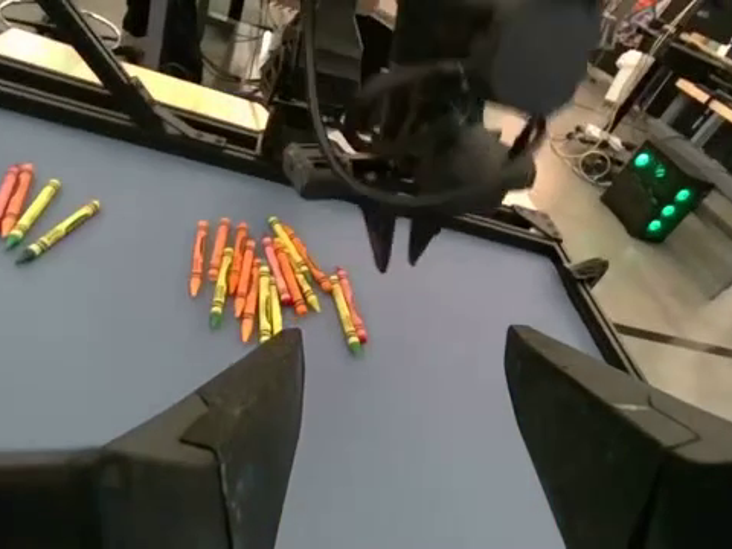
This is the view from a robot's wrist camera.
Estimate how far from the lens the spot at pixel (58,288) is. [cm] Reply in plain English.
The spot at pixel (58,288) lies at roughly 34.3 cm from the camera.
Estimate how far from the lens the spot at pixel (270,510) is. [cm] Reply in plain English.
The spot at pixel (270,510) lies at roughly 8.3 cm from the camera.
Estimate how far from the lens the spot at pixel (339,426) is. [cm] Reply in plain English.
The spot at pixel (339,426) lies at roughly 34.8 cm from the camera.
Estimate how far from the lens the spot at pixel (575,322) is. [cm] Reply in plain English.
The spot at pixel (575,322) lies at roughly 56.4 cm from the camera.
